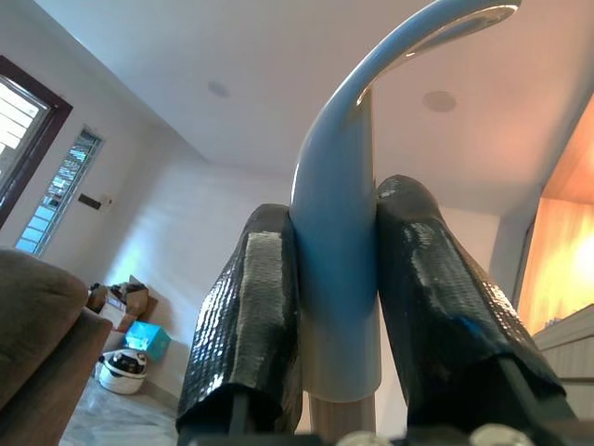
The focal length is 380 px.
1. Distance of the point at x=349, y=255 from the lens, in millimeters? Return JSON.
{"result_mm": 82}
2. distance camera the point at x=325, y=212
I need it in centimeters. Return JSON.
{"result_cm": 8.0}
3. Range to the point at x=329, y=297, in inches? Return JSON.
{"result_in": 3.4}
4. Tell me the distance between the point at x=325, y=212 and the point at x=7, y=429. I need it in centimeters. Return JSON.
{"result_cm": 107.1}
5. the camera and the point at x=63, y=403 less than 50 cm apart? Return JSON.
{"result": false}
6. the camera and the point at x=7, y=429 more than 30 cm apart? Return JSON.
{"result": true}
